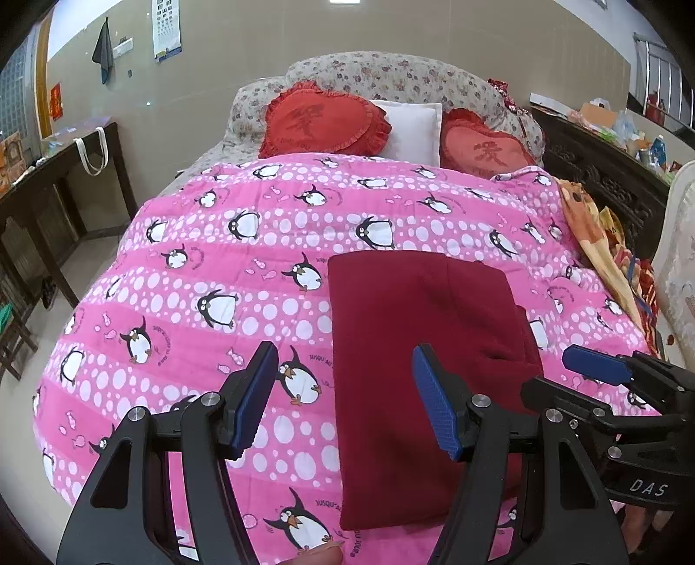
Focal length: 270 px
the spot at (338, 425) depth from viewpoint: 181 mm.
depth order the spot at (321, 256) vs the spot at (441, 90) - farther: The spot at (441, 90).
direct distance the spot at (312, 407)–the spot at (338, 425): 46 mm.
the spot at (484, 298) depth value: 228 mm.
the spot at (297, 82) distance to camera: 782 mm.
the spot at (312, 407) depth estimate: 220 mm.
